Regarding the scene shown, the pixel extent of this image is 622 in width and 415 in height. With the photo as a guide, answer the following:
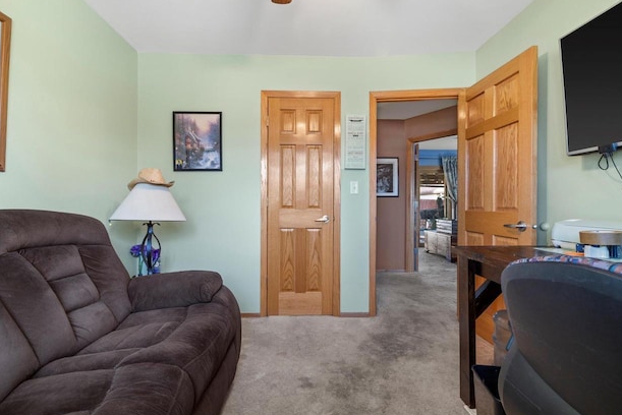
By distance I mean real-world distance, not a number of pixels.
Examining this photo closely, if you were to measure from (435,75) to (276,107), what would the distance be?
1485mm

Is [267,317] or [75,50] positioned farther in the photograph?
[267,317]

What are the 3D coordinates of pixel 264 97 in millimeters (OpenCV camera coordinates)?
(-432, -1020, 2704)

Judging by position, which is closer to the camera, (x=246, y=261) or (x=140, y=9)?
(x=140, y=9)

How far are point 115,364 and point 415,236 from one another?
14.6ft

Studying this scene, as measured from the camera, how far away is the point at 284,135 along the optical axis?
9.00ft

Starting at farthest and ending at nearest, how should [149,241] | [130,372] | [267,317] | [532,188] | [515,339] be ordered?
[267,317], [149,241], [532,188], [130,372], [515,339]

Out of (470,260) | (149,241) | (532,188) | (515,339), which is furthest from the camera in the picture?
(149,241)

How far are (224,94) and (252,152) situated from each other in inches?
23.3

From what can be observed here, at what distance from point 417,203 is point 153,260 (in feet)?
13.2

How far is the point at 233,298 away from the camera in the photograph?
5.82ft

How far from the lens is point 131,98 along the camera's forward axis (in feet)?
8.46

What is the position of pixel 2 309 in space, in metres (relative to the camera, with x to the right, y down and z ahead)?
(-1.07, 0.35, 1.01)

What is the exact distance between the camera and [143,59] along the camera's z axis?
8.73 ft

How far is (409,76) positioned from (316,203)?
1.46m

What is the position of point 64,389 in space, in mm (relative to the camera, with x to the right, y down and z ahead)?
(-758, 559, 900)

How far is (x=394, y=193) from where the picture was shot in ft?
15.6

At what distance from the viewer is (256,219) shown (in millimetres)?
2727

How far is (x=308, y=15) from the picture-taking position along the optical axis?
213 cm

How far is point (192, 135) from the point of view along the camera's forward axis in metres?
2.67

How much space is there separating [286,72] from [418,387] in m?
2.64

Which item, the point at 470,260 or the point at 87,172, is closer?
the point at 470,260

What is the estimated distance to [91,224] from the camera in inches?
64.9
